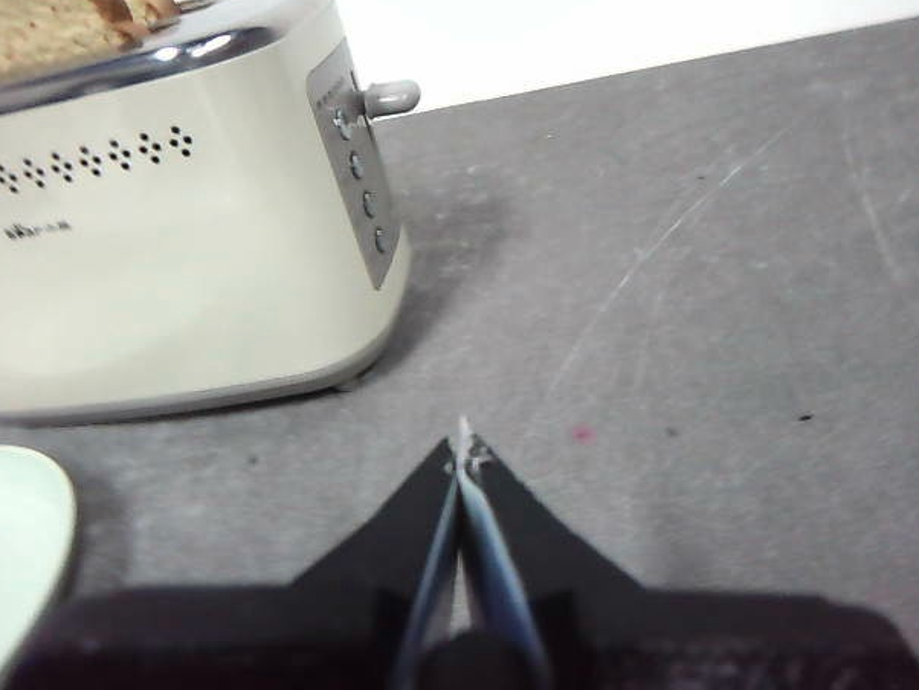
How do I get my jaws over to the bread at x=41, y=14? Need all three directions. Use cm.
left: 17.5 cm / up: 8.8 cm / forward: 20.0 cm
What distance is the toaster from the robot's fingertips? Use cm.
21.6 cm
